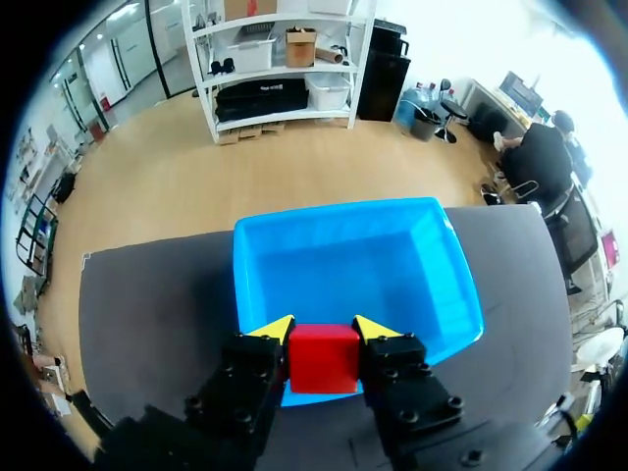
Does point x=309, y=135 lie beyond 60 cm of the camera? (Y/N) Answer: Y
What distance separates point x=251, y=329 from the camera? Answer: 14.5 cm
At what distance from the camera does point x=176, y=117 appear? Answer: 154.9 cm
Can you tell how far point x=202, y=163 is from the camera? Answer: 124.4 cm
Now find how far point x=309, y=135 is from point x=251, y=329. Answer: 153.1 cm
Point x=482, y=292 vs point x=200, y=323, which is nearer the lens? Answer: Point x=200, y=323
